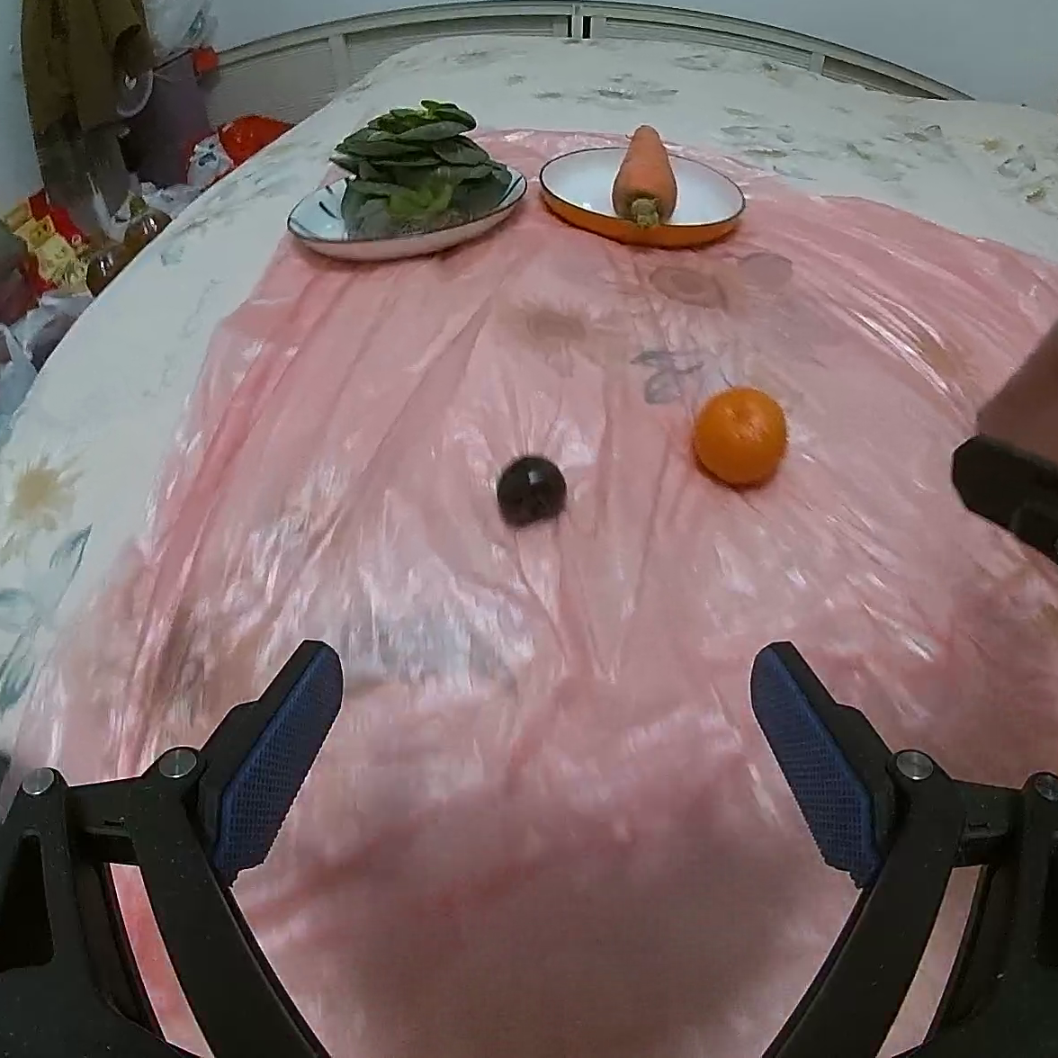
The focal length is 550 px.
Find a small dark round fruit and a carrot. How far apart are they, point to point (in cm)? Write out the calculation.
Small dark round fruit: at (531, 487), depth ≈ 21.9 cm
Carrot: at (646, 191), depth ≈ 34.3 cm
Difference across the image ≈ 22.5 cm
Depth difference = 34.3 − 21.9 = 12.4 cm
Total distance = √(difference across the image² + depth difference²) = √(22.5² + 12.4²) = 25.7 cm
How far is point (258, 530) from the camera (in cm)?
21.2
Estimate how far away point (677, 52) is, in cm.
90.5
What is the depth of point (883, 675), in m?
0.180
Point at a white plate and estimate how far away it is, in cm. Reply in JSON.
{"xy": [311, 210], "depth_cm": 39.0}
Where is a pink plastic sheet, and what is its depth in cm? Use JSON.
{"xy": [546, 840], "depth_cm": 15.3}
